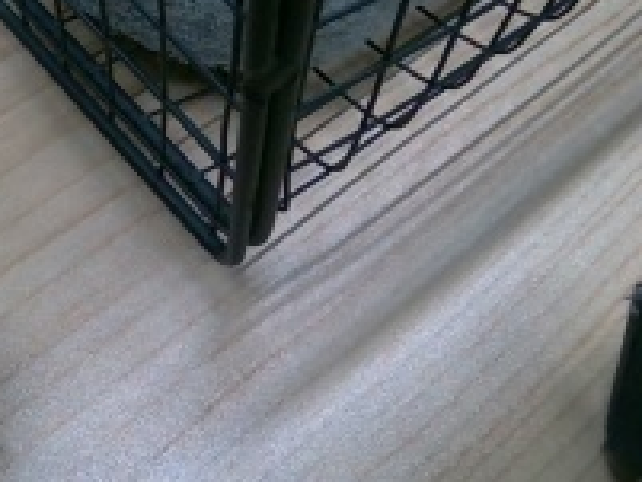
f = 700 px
What is the range offset of the surface at (598, 110) behind the surface at (202, 365)?
The surface at (598, 110) sits 0.036 m further back.

What is the range offset of the surface at (336, 186) behind the surface at (627, 368)?
The surface at (336, 186) sits 0.031 m further back.

Let me know the depth of the surface at (84, 461).
Depth: 0.092 m.

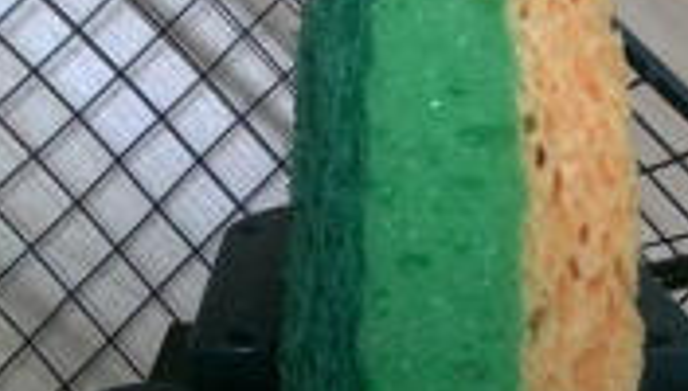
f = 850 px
Let me know the depth of the surface at (41, 72).
Depth: 0.179 m.

